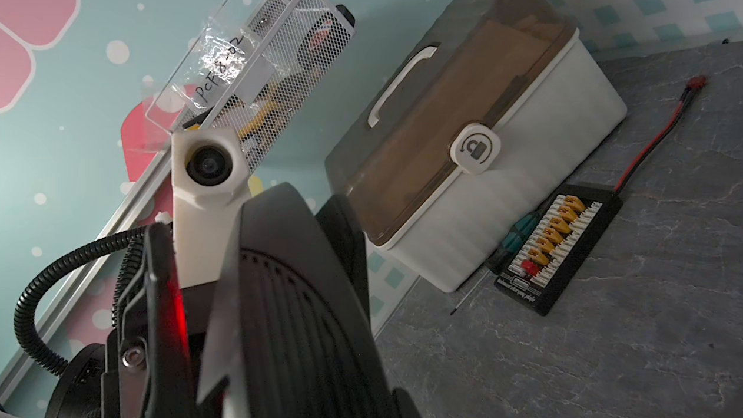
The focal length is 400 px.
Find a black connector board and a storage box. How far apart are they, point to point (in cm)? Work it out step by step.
Black connector board: pixel (535, 277), depth ≈ 43.6 cm
Storage box: pixel (500, 103), depth ≈ 45.0 cm
Difference in the image plane ≈ 18.5 cm
Depth difference = 45.0 - 43.6 = 1.4 cm
Straight-line distance = sqrt(difference in the image plane^2 + depth difference^2) = sqrt(18.5^2 + 1.4^2) = 18.6 cm
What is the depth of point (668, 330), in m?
0.324
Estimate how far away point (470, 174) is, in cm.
47.5
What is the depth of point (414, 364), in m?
0.534
